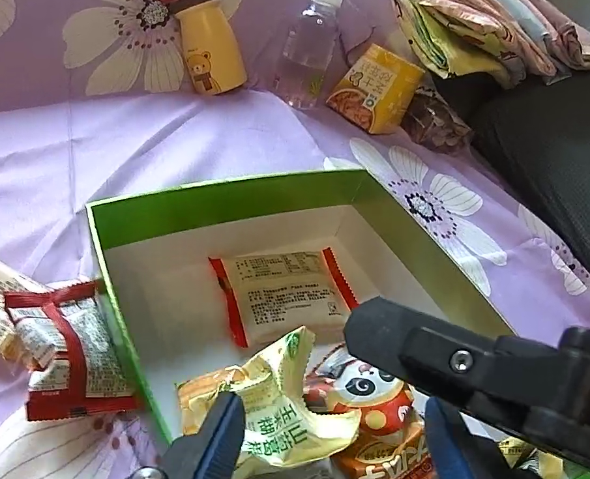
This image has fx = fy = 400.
Need the farther of the spot at pixel <143, 0> and the spot at pixel <166, 346> from the camera.
Answer:
spot at pixel <143, 0>
Tell me how far into the scene the spot at pixel <209, 131> sits, measured from the camera. Report lengths in centimetres. Digits only.
Answer:
41.0
Work out how far the spot at pixel <145, 55> is from the camera's viewpoint. Report lengths in centimetres. Digits only.
Answer:
46.7
